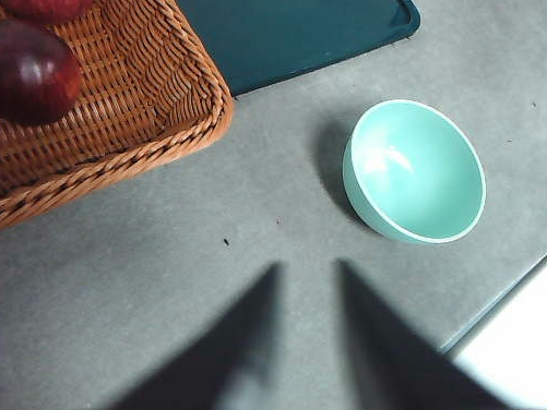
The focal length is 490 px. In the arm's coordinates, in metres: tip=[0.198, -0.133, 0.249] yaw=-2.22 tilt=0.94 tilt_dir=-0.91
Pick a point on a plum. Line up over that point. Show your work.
Plum: pixel (21, 71)
Where the gripper would land: (190, 382)
Error right in the image ≈ -0.123 m
Error up in the image ≈ 0.147 m
Image right, in the arm's axes = (cos(yaw), sin(yaw)) = (cos(-2.22), sin(-2.22)) = (-0.605, -0.797)
Image up, in the arm's axes = (-sin(yaw), cos(yaw)) = (0.797, -0.605)
Move = error right * image right + error up * image up = -0.123 * (-0.605, -0.797) + 0.147 * (0.797, -0.605) = (0.192, 0.009) m
New position = tip + move = (0.198, -0.133) + (0.192, 0.009) = (0.390, -0.124) m
Distance to move = sqrt(0.192^2 + 0.009^2) = 0.192 m
Already lined up (within 0.02 m)? 0.192 >= 0.02, so no
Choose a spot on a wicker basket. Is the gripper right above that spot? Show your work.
Wicker basket: pixel (161, 69)
Where the gripper would land: (190, 382)
Error right in the image ≈ -0.052 m
Error up in the image ≈ 0.199 m
Image right, in the arm's axes = (cos(yaw), sin(yaw)) = (cos(-2.22), sin(-2.22)) = (-0.605, -0.797)
Image up, in the arm's axes = (-sin(yaw), cos(yaw)) = (0.797, -0.605)
Move = error right * image right + error up * image up = -0.052 * (-0.605, -0.797) + 0.199 * (0.797, -0.605) = (0.190, -0.079) m
New position = tip + move = (0.198, -0.133) + (0.190, -0.079) = (0.388, -0.212) m
Distance to move = sqrt(0.190^2 + (-0.079)^2) = 0.206 m
Lined up (within 0.02 m)? 0.206 >= 0.02, so no
